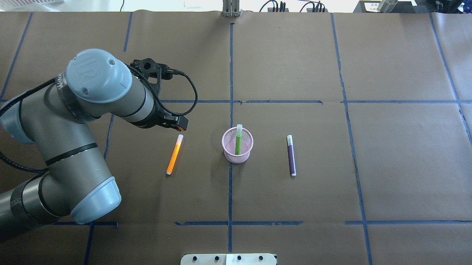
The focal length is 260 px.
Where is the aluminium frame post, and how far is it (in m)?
(231, 8), 0.992 m
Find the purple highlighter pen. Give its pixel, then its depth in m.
(290, 138), 0.853 m
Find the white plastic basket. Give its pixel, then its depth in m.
(7, 5), 1.141 m
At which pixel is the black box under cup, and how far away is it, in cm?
(402, 6), 110.8 cm
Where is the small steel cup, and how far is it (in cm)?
(385, 6), 107.6 cm
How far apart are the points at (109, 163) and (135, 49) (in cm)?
43.8
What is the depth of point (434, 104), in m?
0.898
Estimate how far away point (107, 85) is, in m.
0.356
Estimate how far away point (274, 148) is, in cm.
83.8
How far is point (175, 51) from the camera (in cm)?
97.4
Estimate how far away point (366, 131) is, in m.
0.859
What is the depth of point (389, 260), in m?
0.729
